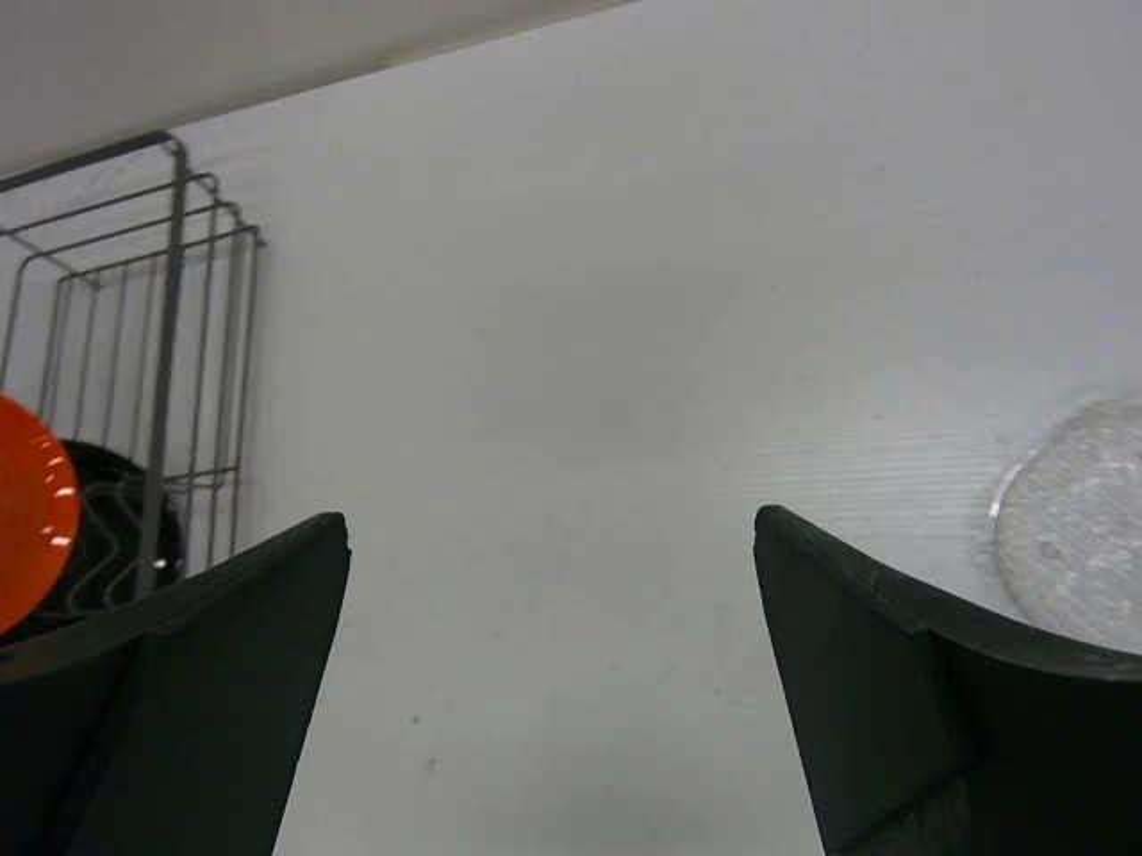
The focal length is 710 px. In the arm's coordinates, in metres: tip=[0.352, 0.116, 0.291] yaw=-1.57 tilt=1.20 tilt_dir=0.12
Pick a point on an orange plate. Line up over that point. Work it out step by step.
Orange plate: at (38, 477)
Spot straight below the gripper: (715, 603)
Error right in the picture ≈ -0.384 m
Error up in the picture ≈ 0.079 m
Picture right, in the arm's axes = (cos(yaw), sin(yaw)) = (cos(-1.57), sin(-1.57)) = (0.001, -1.000)
Picture up, in the arm's axes = (-sin(yaw), cos(yaw)) = (1.000, 0.001)
Move = error right * picture right + error up * picture up = -0.384 * (0.001, -1.000) + 0.079 * (1.000, 0.001) = (0.079, 0.384) m
Target = tip + move = (0.352, 0.116) + (0.079, 0.384) = (0.431, 0.500) m
Distance to move = sqrt(0.079^2 + 0.384^2) = 0.392 m
Lined up before the move (within 0.02 m)? 0.392 >= 0.02, so no
